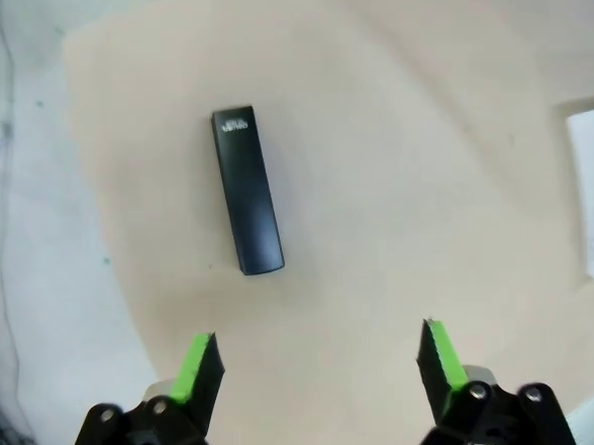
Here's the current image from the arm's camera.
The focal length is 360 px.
<question>More than 50 cm between the camera and the point at 365,230? (yes/no)</question>
<answer>No.</answer>
<question>How much distance separates the camera from the stapler at 248,190? Measure in centimetres.</question>
<answer>About 23.1 cm.</answer>
<question>The point at 322,141 is how far from the camera? Measure in centimetres.</question>
<answer>I'd estimate 28.4 cm.</answer>
<question>Between the point at 393,423 and the point at 284,14, which is further from where the shot was taken?</question>
<answer>It would be the point at 393,423.</answer>
